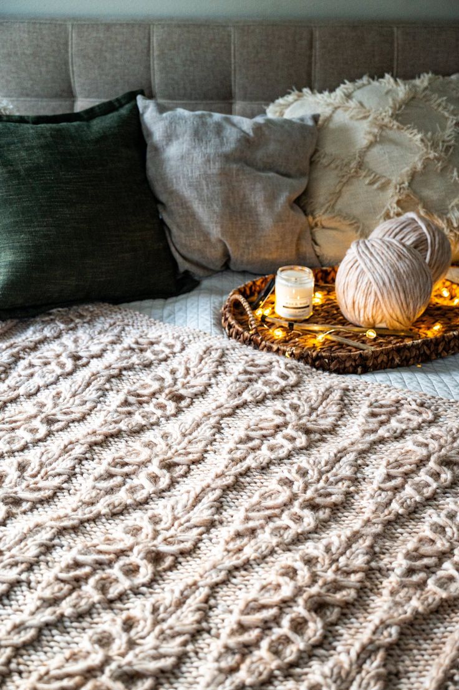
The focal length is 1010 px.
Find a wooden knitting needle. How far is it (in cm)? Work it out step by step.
Location: (337, 327)
Edge pixels: (262, 319), (418, 334)
Size in pixels = √((418 - 262)² + (334 - 319)²) = 157 px
True size ≈ 26.1 cm
Distance from the camera = focal length × true size / size in pixels = 1010 × 26.1 / 157 = 167.9 cm
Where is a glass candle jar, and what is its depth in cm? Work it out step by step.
Location: (294, 292)
Edge pixels: (293, 319), (295, 266)
Size in pixels = √((295 - 293)² + (319 - 266)²) = 53 px
True size ≈ 9.0 cm
Distance from the camera = focal length × true size / size in pixels = 1010 × 9.0 / 53 = 171.5 cm
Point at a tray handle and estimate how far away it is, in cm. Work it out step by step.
Location: (246, 308)
Edge pixels: (232, 292), (257, 332)
Size in pixels = √((257 - 232)² + (332 - 292)²) = 47 px
True size ≈ 8.0 cm
Distance from the camera = focal length × true size / size in pixels = 1010 × 8.0 / 47 = 171.9 cm
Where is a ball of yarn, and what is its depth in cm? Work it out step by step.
Location: (382, 284)
Edge pixels: (337, 272), (430, 295)
Size in pixels = √((430 - 337)² + (295 - 272)²) = 96 px
True size ≈ 15.7 cm
Distance from the camera = focal length × true size / size in pixels = 1010 × 15.7 / 96 = 165.2 cm
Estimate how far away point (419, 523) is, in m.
1.310
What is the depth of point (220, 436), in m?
1.439
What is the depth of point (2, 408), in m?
1.482
